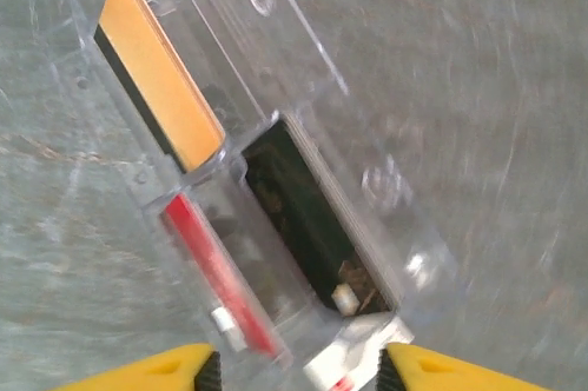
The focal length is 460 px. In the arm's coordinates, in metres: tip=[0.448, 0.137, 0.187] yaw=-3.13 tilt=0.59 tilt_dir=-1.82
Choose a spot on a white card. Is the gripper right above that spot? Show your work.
White card: pixel (358, 365)
Spot straight below the gripper: (254, 299)
Error right in the image ~ 0.062 m
Error up in the image ~ -0.042 m
Image right, in the arm's axes = (cos(yaw), sin(yaw)) = (cos(-3.13), sin(-3.13)) = (-1.000, -0.012)
Image up, in the arm's axes = (-sin(yaw), cos(yaw)) = (0.012, -1.000)
Move = error right * image right + error up * image up = 0.062 * (-1.000, -0.012) + (-0.042) * (0.012, -1.000) = (-0.063, 0.041) m
Goal = tip + move = (0.448, 0.137) + (-0.063, 0.041) = (0.385, 0.178) m
Length of the move = sqrt((-0.063)**2 + 0.041**2) = 0.075 m
Lined up (within 0.02 m)? 0.075 >= 0.02, so no
